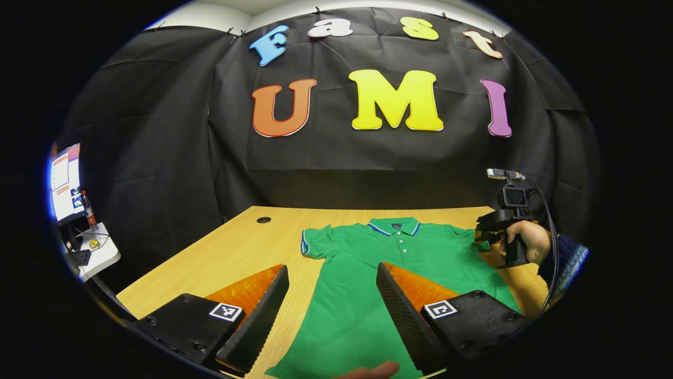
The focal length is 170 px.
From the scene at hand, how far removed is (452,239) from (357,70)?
0.729 m

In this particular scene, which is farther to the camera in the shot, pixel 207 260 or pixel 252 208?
pixel 252 208

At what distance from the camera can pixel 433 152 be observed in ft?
1.760

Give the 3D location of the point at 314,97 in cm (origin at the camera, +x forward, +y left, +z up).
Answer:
(55.2, 7.7, 41.2)

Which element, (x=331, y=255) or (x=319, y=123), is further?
(x=319, y=123)

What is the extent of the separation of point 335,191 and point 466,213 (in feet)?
1.827

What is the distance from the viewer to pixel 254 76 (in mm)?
542

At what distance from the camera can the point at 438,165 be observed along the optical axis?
55.0 centimetres

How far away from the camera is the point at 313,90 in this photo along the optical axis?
545 mm

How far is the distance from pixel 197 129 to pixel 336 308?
0.926m

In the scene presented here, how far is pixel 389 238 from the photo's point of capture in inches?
16.58

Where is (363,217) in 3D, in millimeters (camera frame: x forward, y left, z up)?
(584, -101, -105)

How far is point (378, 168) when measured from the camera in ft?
1.929

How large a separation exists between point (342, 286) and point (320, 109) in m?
0.625

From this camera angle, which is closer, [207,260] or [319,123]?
[207,260]

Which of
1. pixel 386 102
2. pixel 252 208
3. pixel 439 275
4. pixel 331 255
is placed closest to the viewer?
pixel 439 275

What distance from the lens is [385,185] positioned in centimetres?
60.5

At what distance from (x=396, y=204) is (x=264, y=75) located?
866mm

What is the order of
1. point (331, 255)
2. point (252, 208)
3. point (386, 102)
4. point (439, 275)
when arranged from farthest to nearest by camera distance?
point (252, 208), point (386, 102), point (331, 255), point (439, 275)

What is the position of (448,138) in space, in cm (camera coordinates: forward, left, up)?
(50.8, -43.7, 23.1)

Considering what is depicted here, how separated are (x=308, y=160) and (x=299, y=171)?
0.194ft

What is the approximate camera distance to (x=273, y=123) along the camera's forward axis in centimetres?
60.3

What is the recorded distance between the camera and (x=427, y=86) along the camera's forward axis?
17.95 inches
